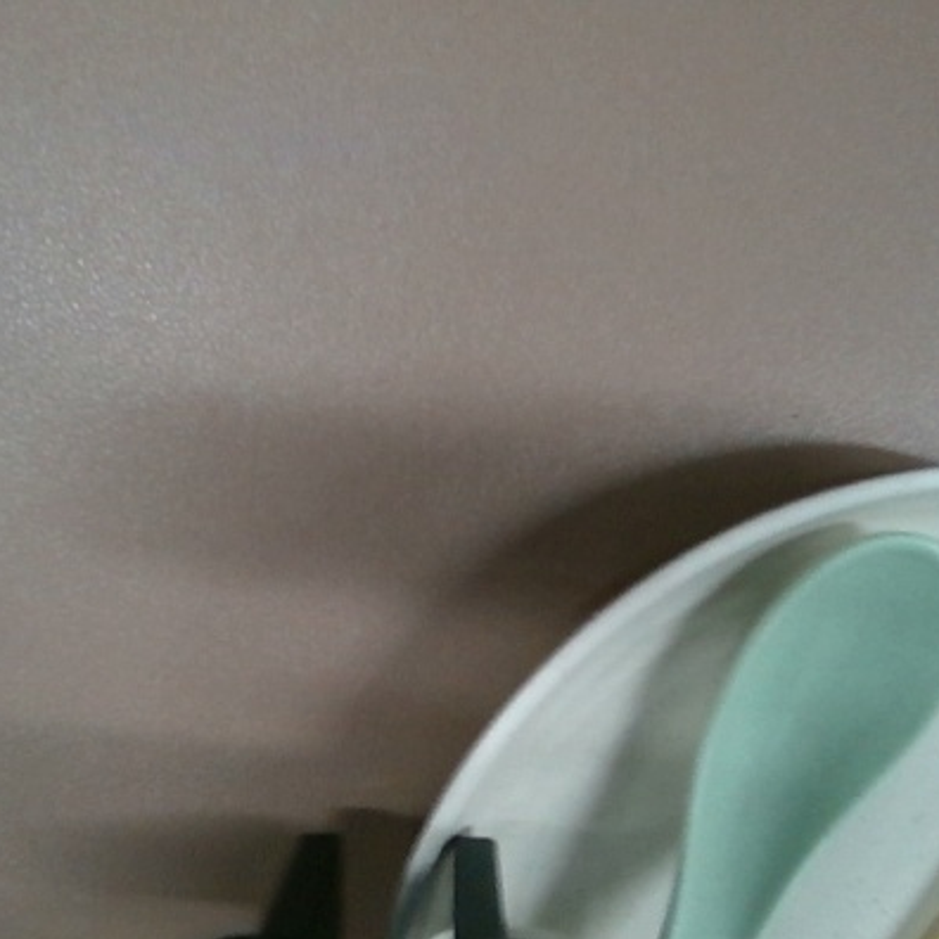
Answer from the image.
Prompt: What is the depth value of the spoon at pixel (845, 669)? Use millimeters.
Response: I'd say 154 millimeters.

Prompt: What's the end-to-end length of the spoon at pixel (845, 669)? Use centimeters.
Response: Estimated 7.3 centimeters.

